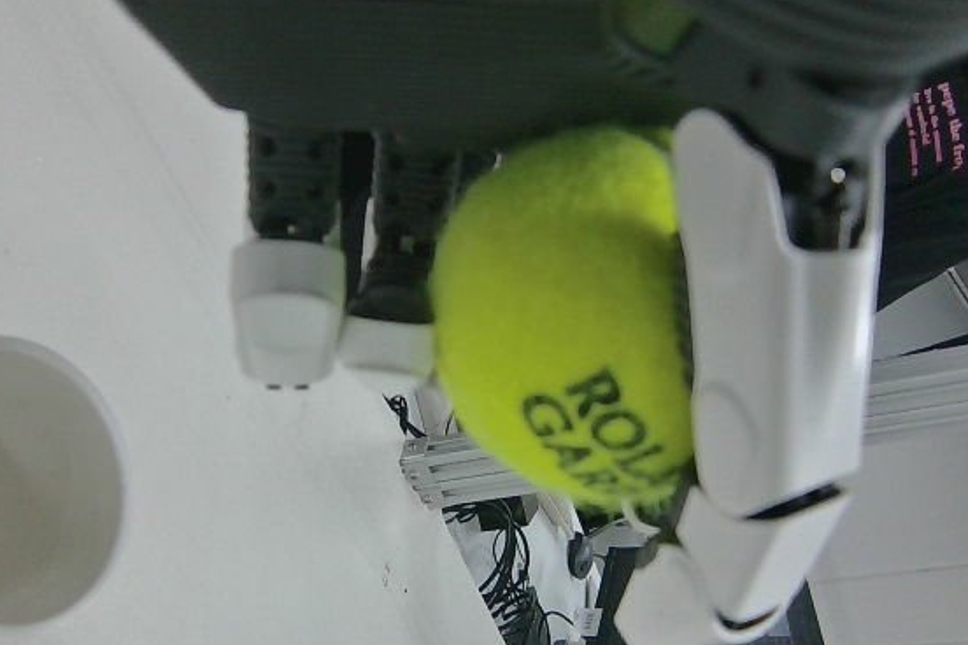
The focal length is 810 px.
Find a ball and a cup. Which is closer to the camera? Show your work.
Ball: at (556, 279), depth ≈ 9.8 cm
Cup: at (0, 454), depth ≈ 32.2 cm
Compare the depths: 9.8 < 32.2
Closer to the camera: ball
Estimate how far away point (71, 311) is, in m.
0.410
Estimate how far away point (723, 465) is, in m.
0.089
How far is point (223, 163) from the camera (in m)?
0.512
